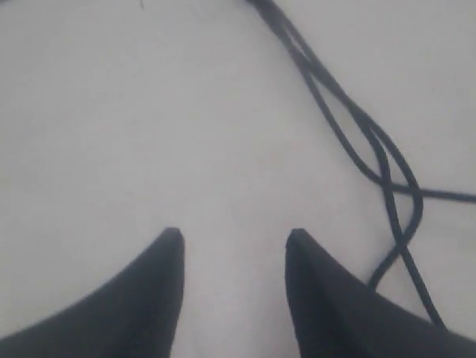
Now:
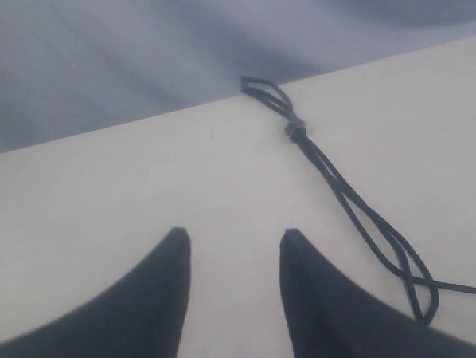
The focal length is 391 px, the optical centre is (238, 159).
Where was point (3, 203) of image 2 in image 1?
out of view
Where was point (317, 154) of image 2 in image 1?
[282, 22]
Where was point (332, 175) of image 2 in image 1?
[301, 50]
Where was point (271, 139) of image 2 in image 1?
[223, 3]
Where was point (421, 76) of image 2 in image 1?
out of view
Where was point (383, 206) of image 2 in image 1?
[364, 89]
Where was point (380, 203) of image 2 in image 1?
[361, 86]
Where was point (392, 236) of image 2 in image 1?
[372, 130]
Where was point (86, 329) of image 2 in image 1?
on the gripper
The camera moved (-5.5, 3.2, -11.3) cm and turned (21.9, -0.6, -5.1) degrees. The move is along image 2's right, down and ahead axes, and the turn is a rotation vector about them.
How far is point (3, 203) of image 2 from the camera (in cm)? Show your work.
Same point in image 1: out of view, so can't triangulate
Depth ≈ 53.6 cm
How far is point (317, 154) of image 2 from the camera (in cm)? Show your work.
Same point in image 1: (282, 22)
Lens distortion: small
Corrected for the turn = (282, 22) rotated by (-21.9, 0.6, 5.1) degrees = (289, 181)
Shift in x = 289 − 317 = -28 px
Pixels from centre = 289 − 238 = 51 px
Depth = (focal length × move right − pixels from centre × move ahead) ÷ shift = (391 × (-5.5) − 51 × (-11.3)) ÷ (-28) = (-2150.5 − (-576.3)) ÷ (-28) = -1574.2 ÷ (-28) = 56.2 cm
